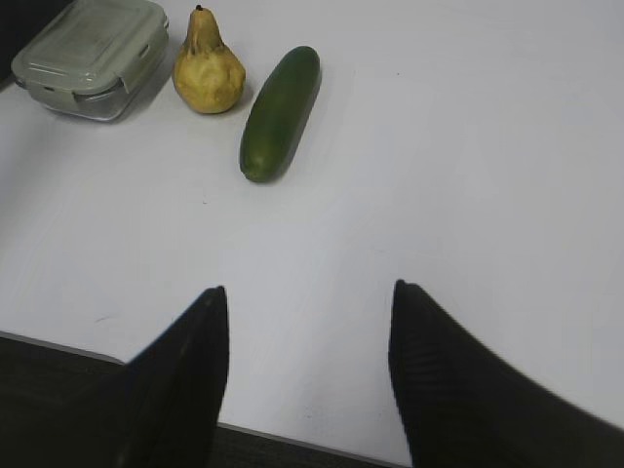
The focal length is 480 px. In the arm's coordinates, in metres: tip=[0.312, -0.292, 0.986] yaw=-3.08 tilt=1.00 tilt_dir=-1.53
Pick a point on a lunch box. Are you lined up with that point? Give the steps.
Lunch box: at (91, 54)
Going straight down, the gripper lands at: (292, 445)
Error right in the picture ≈ -0.185 m
Error up in the picture ≈ 0.319 m
Picture right, in the arm's axes = (cos(yaw), sin(yaw)) = (cos(-3.08), sin(-3.08)) = (-0.998, -0.062)
Picture up, in the arm's axes = (-sin(yaw), cos(yaw)) = (0.062, -0.998)
Move = error right * picture right + error up * picture up = -0.185 * (-0.998, -0.062) + 0.319 * (0.062, -0.998) = (0.204, -0.307) m
Target = tip + move = (0.312, -0.292) + (0.204, -0.307) = (0.516, -0.599) m
Distance to move = sqrt(0.204^2 + (-0.307)^2) = 0.369 m
Lined up (within 0.02 m)? 0.369 >= 0.02, so no
